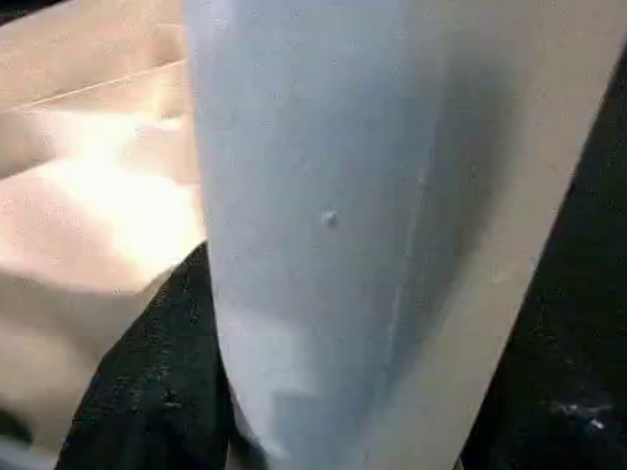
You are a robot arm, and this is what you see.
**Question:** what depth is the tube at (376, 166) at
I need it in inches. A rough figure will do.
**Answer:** 2 inches

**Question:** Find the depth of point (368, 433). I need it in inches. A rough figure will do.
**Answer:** 3 inches

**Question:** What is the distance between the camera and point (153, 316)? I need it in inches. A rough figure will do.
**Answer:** 3 inches

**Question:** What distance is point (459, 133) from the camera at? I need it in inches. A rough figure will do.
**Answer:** 2 inches

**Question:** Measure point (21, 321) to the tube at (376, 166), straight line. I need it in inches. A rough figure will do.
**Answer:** 7 inches

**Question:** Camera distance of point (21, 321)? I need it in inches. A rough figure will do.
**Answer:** 7 inches

